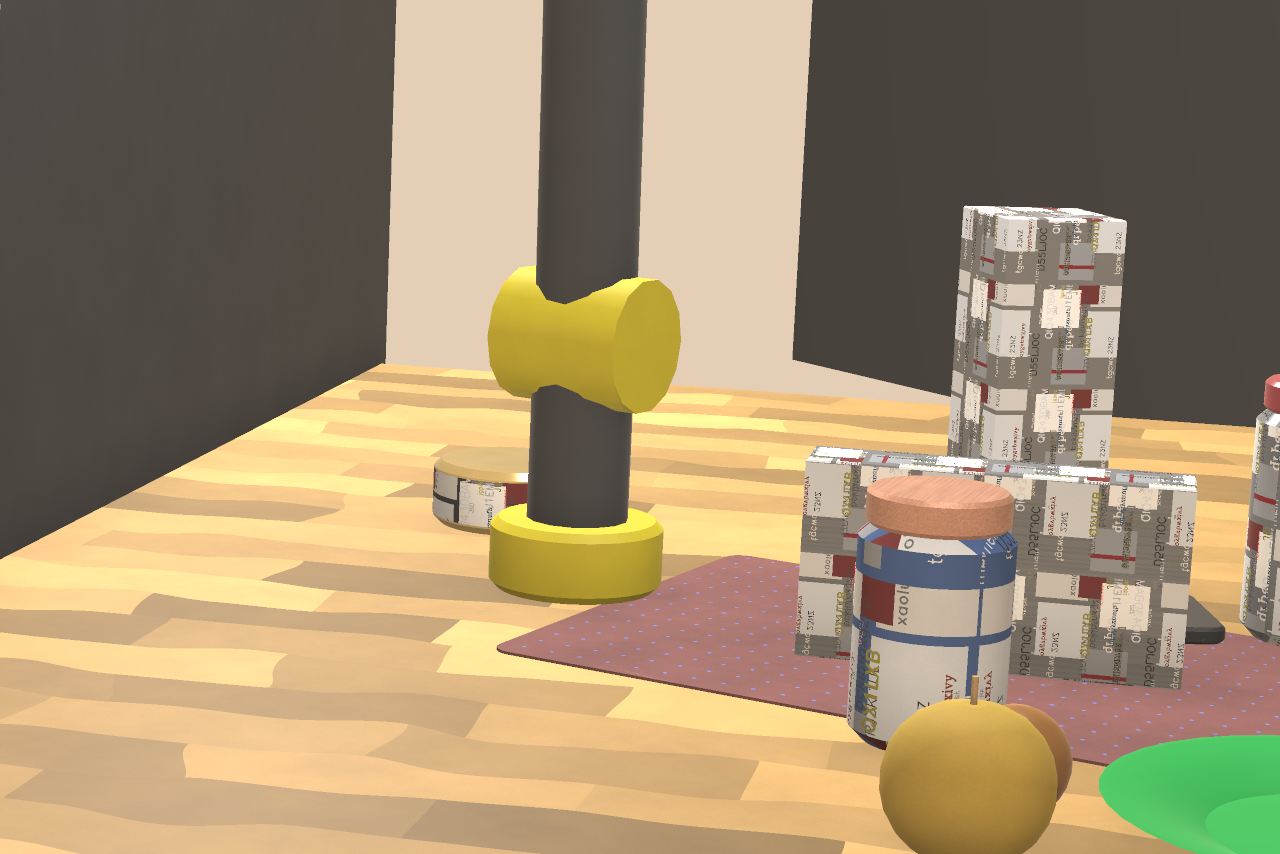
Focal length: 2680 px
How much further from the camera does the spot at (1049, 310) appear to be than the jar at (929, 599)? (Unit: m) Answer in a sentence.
The front-to-back separation from the jar at (929, 599) back to the spot at (1049, 310) is 0.40 m.
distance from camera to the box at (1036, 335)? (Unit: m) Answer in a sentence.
Along the camera's viewing axis, the box at (1036, 335) is 1.45 m out.
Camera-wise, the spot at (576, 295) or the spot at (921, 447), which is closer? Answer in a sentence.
Between the spot at (576, 295) and the spot at (921, 447), the one more in the foreground is the spot at (576, 295).
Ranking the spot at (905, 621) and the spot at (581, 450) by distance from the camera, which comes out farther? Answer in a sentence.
Of the spot at (905, 621) and the spot at (581, 450), the more distant from the viewpoint is the spot at (581, 450).
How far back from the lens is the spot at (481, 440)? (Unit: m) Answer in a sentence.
The spot at (481, 440) appears at a camera distance of 1.73 m.
